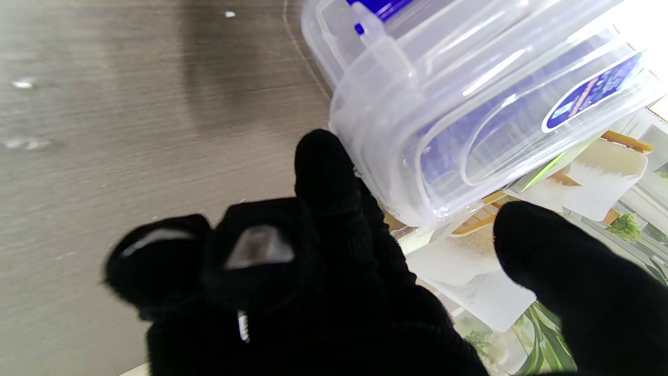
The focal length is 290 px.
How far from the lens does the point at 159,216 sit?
16.4 cm

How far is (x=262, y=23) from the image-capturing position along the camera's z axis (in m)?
0.109

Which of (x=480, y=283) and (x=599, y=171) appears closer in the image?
(x=480, y=283)

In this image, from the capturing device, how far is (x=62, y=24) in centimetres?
8.0

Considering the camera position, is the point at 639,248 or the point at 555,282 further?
the point at 639,248

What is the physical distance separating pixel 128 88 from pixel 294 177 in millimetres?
113

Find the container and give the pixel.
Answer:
[469, 104]

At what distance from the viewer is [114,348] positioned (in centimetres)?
27.5

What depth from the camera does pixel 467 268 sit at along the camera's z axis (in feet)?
1.709

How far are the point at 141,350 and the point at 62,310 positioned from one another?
0.550ft

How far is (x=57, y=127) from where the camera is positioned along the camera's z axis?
10.1 cm

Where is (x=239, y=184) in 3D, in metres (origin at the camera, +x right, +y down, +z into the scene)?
(-0.063, -0.001, 0.177)

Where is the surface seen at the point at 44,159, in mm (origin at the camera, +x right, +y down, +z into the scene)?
(-113, -10, 107)

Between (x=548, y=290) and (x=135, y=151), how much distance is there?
6.12 inches

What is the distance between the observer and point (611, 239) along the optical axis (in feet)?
2.068

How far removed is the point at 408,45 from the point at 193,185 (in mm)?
134

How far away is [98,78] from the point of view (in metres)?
0.096

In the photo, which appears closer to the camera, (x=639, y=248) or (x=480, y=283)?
(x=480, y=283)
